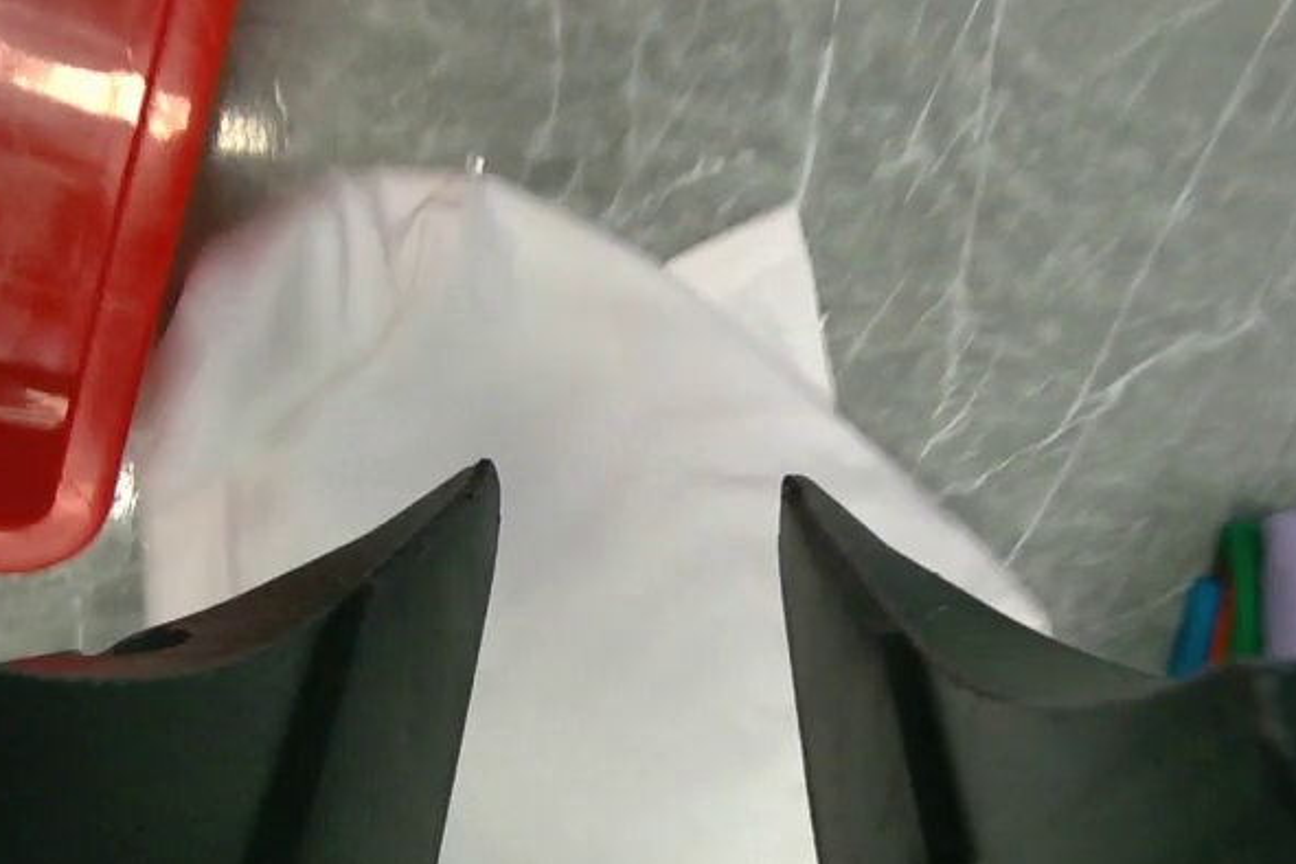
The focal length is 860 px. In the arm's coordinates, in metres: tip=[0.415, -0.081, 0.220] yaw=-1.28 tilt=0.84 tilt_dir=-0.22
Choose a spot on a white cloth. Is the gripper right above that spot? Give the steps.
White cloth: pixel (408, 327)
Spot straight below the gripper: (405, 353)
Offset right in the image ≈ 0.001 m
Offset up in the image ≈ 0.010 m
Image right, in the arm's axes = (cos(yaw), sin(yaw)) = (cos(-1.28), sin(-1.28)) = (0.287, -0.958)
Image up, in the arm's axes = (-sin(yaw), cos(yaw)) = (0.958, 0.287)
Move = offset right × image right + offset up × image up = 0.001 × (0.287, -0.958) + 0.010 × (0.958, 0.287) = (0.010, 0.002) m
Goal = tip + move = (0.415, -0.081) + (0.010, 0.002) = (0.425, -0.079) m
Distance to move = √(0.010² + 0.002²) = 0.010 m
Lined up (within 0.02 m)? 0.010 < 0.02, so yes
